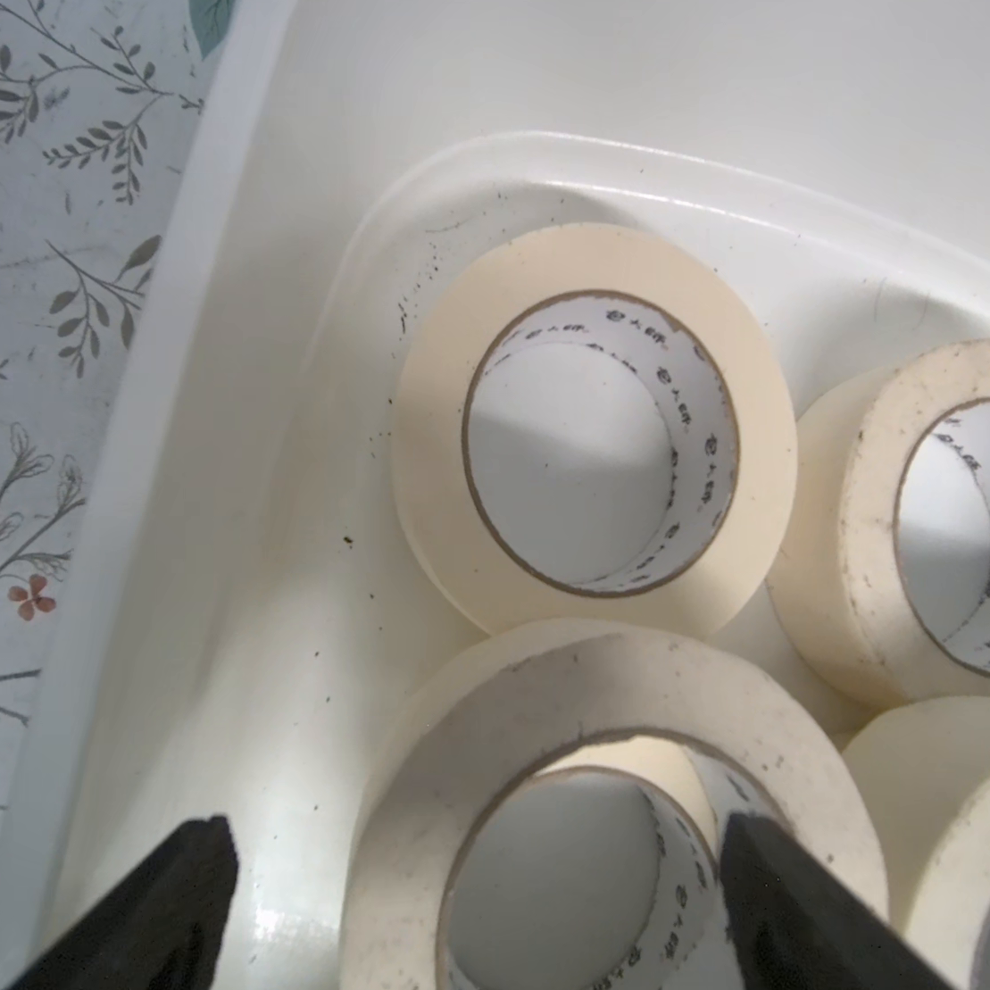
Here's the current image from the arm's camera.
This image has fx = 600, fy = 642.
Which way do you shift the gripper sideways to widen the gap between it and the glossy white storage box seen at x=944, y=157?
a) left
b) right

a

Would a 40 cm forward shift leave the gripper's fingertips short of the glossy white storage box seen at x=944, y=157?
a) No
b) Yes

a

